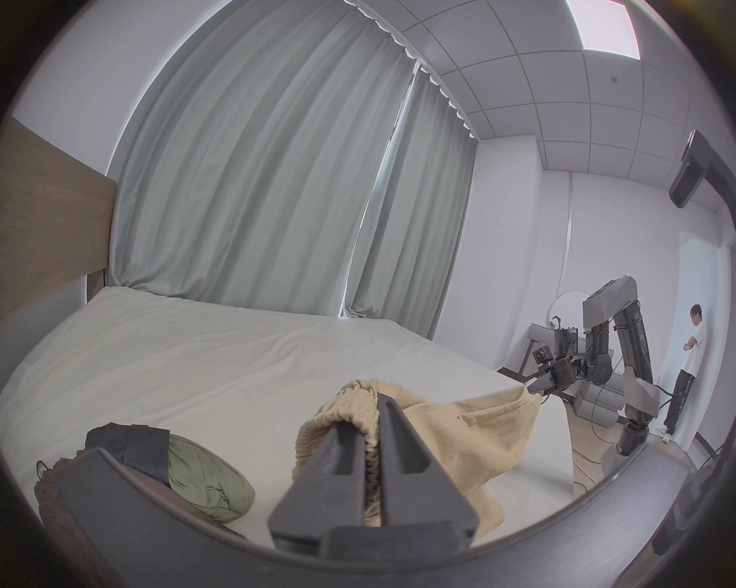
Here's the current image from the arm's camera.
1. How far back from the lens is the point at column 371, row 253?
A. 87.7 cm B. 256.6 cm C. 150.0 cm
C
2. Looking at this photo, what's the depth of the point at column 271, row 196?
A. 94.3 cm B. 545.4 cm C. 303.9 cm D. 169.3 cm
A
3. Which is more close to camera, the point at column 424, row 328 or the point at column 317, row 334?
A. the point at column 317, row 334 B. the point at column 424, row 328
A
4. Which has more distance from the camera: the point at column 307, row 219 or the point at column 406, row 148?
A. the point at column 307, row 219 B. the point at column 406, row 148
B
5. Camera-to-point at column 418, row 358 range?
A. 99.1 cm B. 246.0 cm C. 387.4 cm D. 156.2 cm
A
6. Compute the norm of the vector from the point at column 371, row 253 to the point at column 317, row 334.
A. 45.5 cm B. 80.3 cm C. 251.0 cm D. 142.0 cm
B
